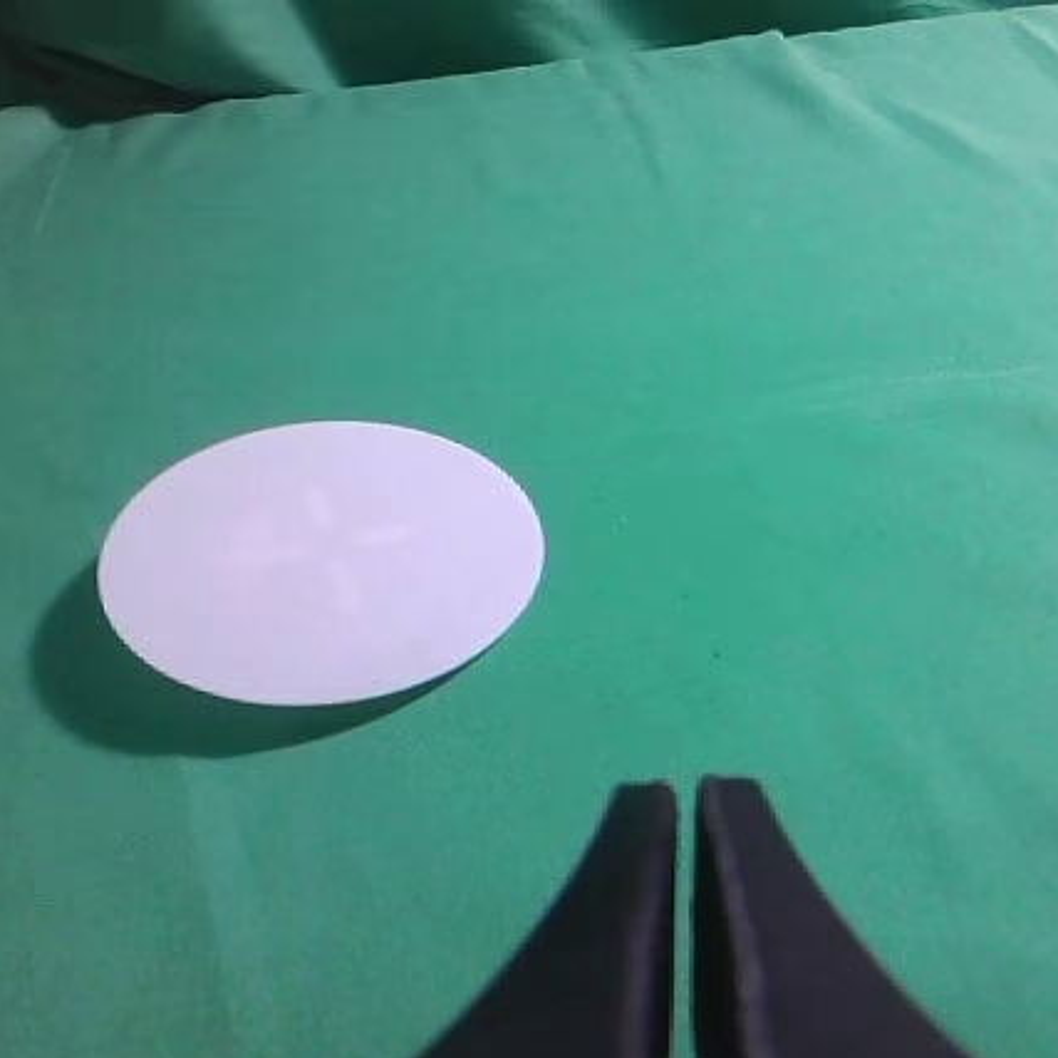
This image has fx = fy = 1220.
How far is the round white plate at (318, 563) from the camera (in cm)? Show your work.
Real size ≈ 11.7 cm
Edge pixels: (101, 587), (542, 538)
Size in pixels = √((542 - 101)² + (587 - 538)²) = 444 px
Distance = focal length × real size / size in pixels = 1220 × 11.7 / 444 = 32.1 cm
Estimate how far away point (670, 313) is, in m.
0.452
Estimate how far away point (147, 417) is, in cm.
41.1
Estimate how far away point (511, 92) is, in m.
0.635
